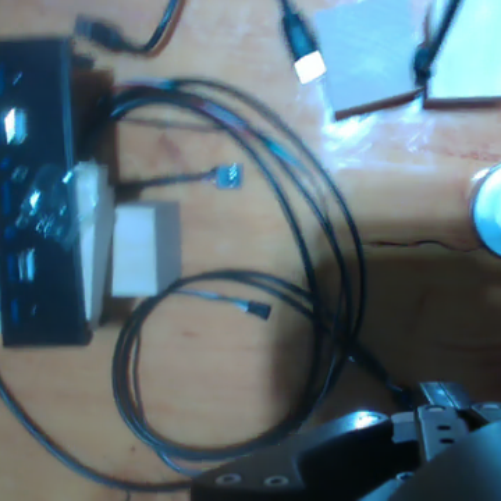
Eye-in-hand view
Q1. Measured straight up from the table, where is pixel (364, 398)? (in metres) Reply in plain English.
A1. Its height is 0.000 meters.

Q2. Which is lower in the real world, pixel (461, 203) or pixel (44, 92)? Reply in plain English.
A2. It's pixel (461, 203).

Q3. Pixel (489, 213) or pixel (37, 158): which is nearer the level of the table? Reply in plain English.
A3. Pixel (489, 213) is lower.

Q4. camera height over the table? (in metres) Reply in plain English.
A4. The camera is at 0.384 meters.

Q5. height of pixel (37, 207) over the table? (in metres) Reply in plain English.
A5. Its height is 0.083 meters.

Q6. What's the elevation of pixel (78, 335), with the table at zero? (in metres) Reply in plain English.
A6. It's 0.084 meters up.

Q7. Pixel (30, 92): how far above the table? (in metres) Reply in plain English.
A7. It's 0.079 meters up.

